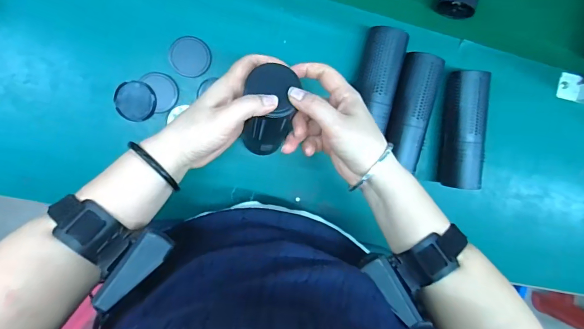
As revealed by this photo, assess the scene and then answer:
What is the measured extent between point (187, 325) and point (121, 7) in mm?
491

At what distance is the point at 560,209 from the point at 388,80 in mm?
372

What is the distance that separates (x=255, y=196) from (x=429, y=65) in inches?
11.54

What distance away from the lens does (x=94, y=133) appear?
48.1 centimetres

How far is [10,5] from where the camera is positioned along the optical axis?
0.473 m

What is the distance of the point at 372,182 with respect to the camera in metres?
0.345

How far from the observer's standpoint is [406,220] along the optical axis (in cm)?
32.9

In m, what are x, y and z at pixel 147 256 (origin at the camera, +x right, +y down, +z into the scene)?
(-0.114, 0.073, 0.307)

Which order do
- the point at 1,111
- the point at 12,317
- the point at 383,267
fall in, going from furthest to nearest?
the point at 1,111
the point at 383,267
the point at 12,317

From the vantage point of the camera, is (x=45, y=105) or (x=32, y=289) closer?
(x=32, y=289)

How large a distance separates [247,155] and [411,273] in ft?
0.914

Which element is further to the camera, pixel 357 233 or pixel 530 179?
pixel 530 179

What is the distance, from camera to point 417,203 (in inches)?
13.04

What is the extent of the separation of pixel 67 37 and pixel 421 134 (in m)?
0.480

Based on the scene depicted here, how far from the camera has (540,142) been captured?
0.568 metres

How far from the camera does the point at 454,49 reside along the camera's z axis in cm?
53.1

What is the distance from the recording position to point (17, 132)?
47.6cm

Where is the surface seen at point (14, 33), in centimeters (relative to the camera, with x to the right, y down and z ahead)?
(-34.1, -16.3, 47.3)

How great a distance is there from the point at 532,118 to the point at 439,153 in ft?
0.617

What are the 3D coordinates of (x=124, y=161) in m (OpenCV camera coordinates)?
(-0.144, -0.003, 0.331)

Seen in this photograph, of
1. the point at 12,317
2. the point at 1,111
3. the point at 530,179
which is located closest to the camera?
the point at 12,317

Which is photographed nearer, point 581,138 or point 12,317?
point 12,317

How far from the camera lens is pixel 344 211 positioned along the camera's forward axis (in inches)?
20.59
